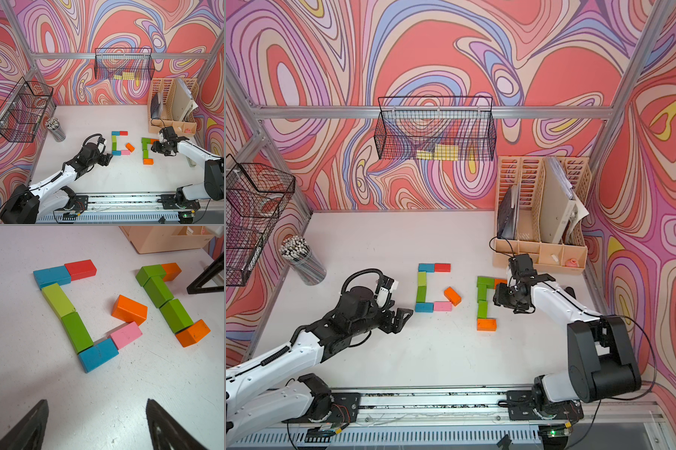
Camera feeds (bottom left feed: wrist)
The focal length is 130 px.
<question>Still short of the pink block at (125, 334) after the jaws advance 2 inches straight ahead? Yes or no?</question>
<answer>Yes.</answer>
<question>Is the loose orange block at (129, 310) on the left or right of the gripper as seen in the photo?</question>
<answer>Right.</answer>
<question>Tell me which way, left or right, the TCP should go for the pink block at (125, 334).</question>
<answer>Right.</answer>
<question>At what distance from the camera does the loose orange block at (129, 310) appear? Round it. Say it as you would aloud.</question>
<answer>Nine inches.</answer>
